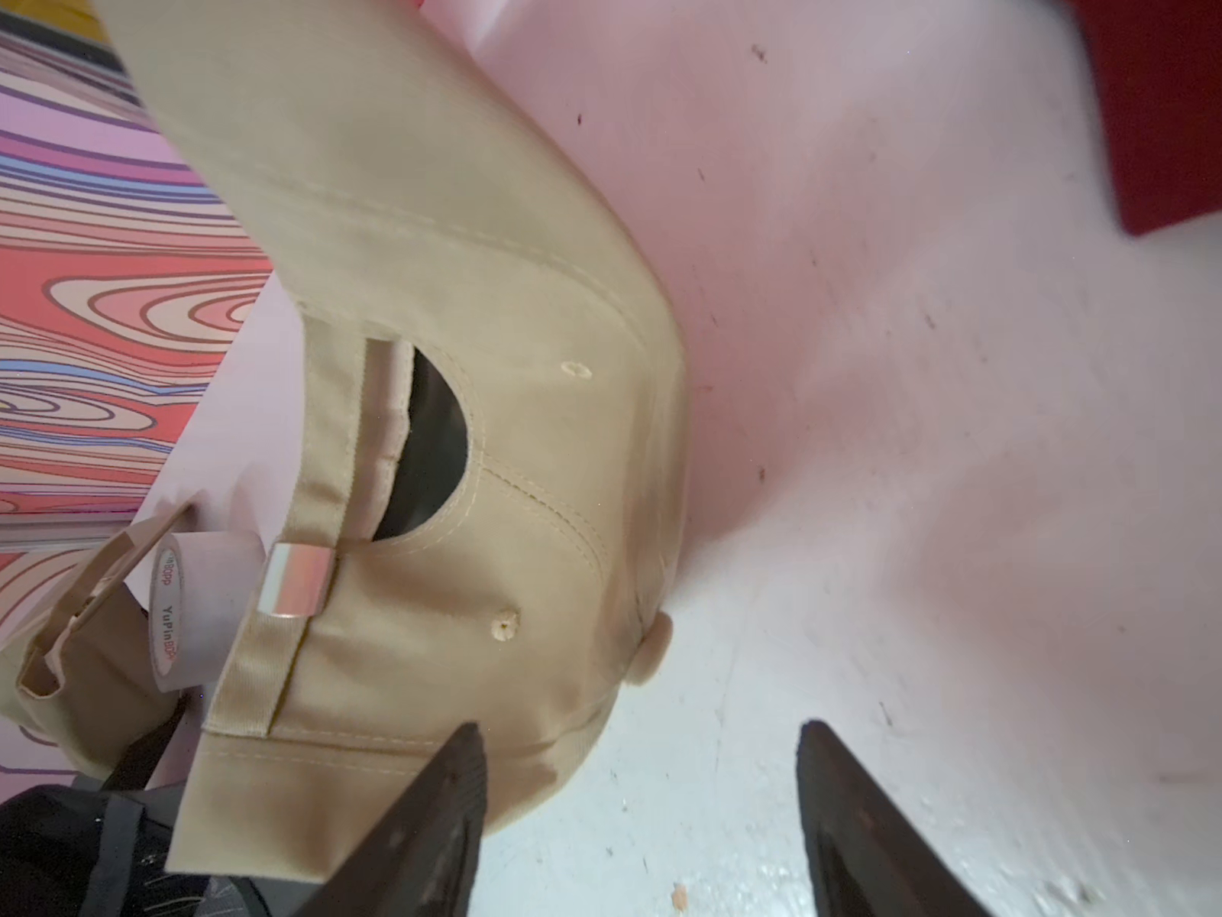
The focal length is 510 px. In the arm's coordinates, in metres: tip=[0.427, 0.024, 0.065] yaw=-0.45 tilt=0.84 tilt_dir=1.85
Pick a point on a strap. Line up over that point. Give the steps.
Strap: at (270, 635)
Where the gripper would land: (766, 684)
Offset right in the image ≈ -0.137 m
Offset up in the image ≈ 0.005 m
Image right, in the arm's axes = (cos(yaw), sin(yaw)) = (cos(-0.45), sin(-0.45)) = (0.900, -0.435)
Image up, in the arm's axes = (-sin(yaw), cos(yaw)) = (0.435, 0.900)
Move = offset right × image right + offset up × image up = -0.137 × (0.900, -0.435) + 0.005 × (0.435, 0.900) = (-0.121, 0.064) m
Target = tip + move = (0.427, 0.024) + (-0.121, 0.064) = (0.306, 0.088) m
Length of the move = √((-0.121)² + 0.064²) = 0.137 m
Lined up before the move (within 0.02 m)? 0.137 ≥ 0.02, so no
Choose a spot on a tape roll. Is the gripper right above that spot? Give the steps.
Tape roll: at (209, 565)
Where the gripper would land: (766, 684)
Offset right in the image ≈ -0.377 m
Offset up in the image ≈ 0.013 m
Image right, in the arm's axes = (cos(yaw), sin(yaw)) = (cos(-0.45), sin(-0.45)) = (0.900, -0.435)
Image up, in the arm's axes = (-sin(yaw), cos(yaw)) = (0.435, 0.900)
Move = offset right × image right + offset up × image up = -0.377 × (0.900, -0.435) + 0.013 × (0.435, 0.900) = (-0.334, 0.176) m
Target = tip + move = (0.427, 0.024) + (-0.334, 0.176) = (0.093, 0.200) m
Length of the move = √((-0.334)² + 0.176²) = 0.378 m
Lined up (within 0.02 m)? 0.378 ≥ 0.02, so no
